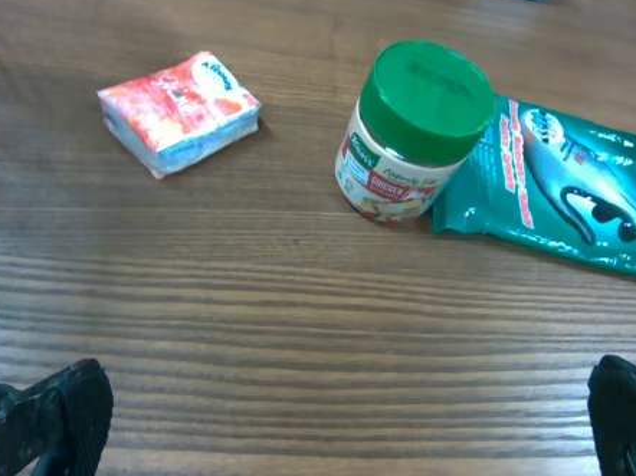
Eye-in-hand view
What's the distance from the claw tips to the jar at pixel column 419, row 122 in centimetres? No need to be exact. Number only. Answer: 15
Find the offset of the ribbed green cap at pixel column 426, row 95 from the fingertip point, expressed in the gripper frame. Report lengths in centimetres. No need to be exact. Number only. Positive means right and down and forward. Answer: (+4, -3, +16)
